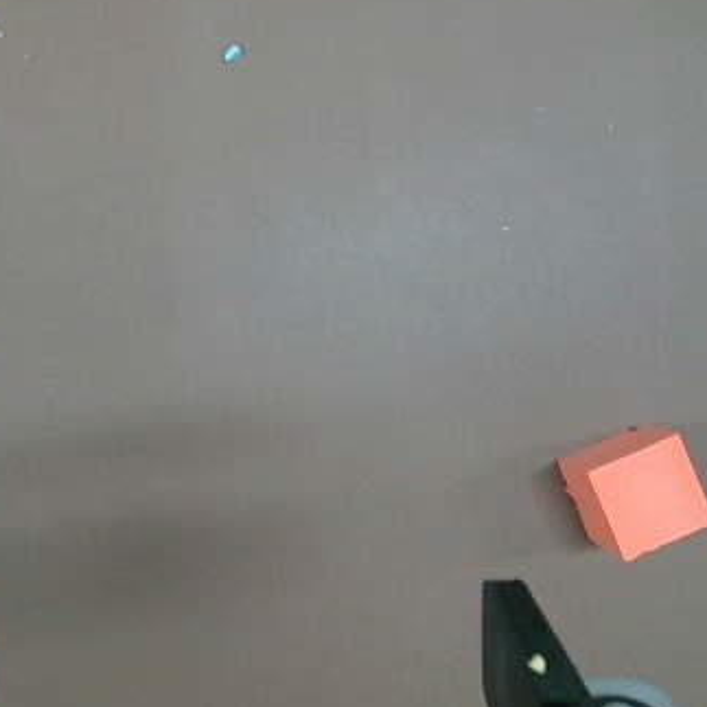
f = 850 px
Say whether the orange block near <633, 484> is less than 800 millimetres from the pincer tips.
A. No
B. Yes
B.
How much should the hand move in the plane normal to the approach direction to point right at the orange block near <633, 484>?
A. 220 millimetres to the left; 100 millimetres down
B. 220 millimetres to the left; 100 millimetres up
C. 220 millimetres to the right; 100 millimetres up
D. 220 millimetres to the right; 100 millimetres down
D.
